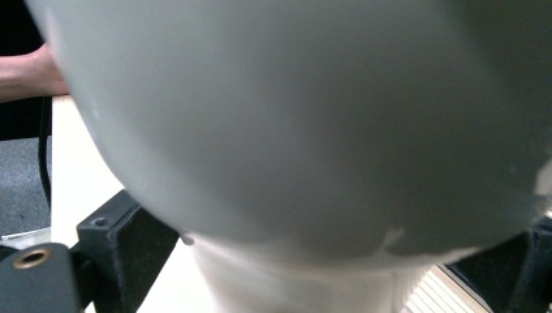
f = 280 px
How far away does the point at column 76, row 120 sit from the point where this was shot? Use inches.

13.0in.

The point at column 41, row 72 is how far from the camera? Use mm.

342mm.

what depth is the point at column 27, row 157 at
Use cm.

127.8cm.

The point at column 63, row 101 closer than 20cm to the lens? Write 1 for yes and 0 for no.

0

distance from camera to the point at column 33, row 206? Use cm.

106.1cm.

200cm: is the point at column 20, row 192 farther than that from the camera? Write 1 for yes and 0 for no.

0

